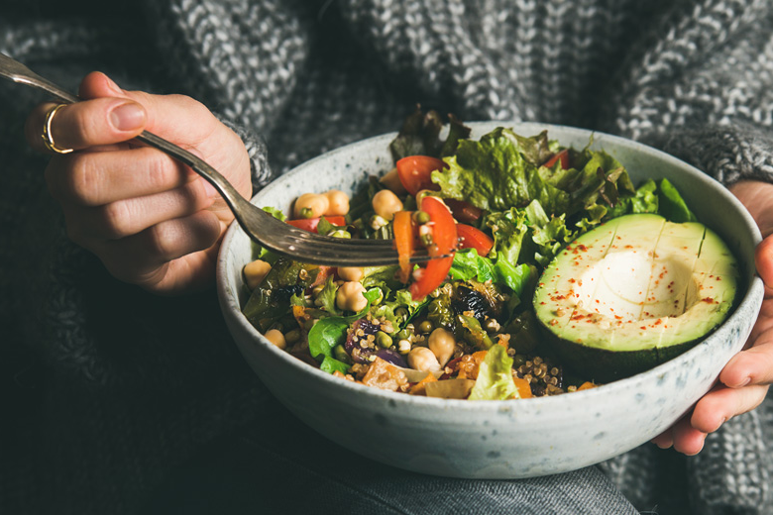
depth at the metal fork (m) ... 0.298
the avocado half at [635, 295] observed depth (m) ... 0.317
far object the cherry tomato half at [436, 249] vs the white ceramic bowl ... cherry tomato half
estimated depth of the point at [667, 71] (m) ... 0.456
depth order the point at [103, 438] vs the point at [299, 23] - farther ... point at [299, 23]
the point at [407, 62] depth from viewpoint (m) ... 0.440
